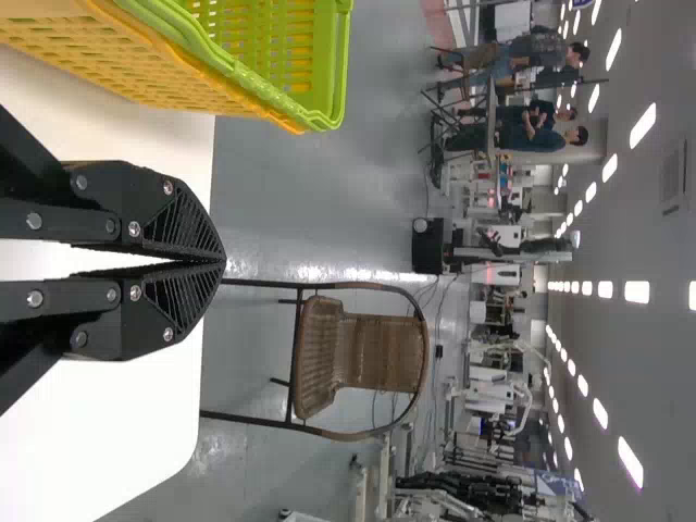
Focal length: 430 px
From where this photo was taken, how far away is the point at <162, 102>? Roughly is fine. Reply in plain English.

Roughly 43 cm.

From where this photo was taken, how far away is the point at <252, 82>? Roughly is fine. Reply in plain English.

Roughly 29 cm.

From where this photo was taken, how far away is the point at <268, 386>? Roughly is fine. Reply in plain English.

Roughly 201 cm.

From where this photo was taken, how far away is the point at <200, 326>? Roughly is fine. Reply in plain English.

Roughly 57 cm.

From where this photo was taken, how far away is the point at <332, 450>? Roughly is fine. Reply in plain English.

Roughly 274 cm.

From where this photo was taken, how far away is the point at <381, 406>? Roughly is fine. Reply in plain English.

Roughly 374 cm.

